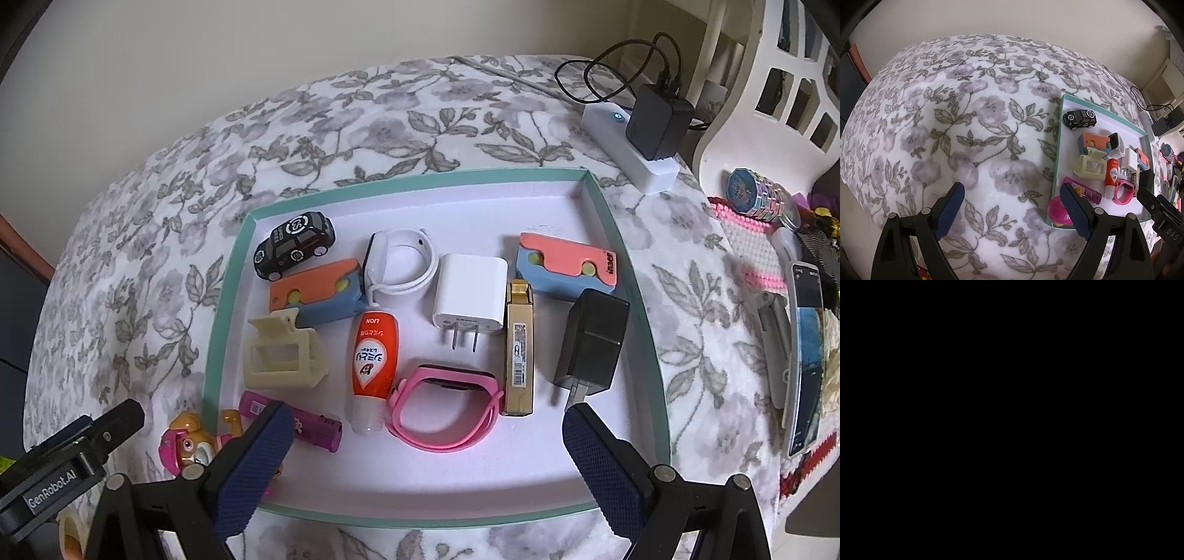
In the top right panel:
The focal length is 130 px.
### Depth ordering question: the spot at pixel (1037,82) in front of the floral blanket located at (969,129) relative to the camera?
No

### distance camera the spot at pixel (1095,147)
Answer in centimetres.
20.0

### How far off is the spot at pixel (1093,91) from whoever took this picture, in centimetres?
28.1

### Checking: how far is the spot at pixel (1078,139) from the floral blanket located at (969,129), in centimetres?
19.8

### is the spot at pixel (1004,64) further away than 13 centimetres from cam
Yes

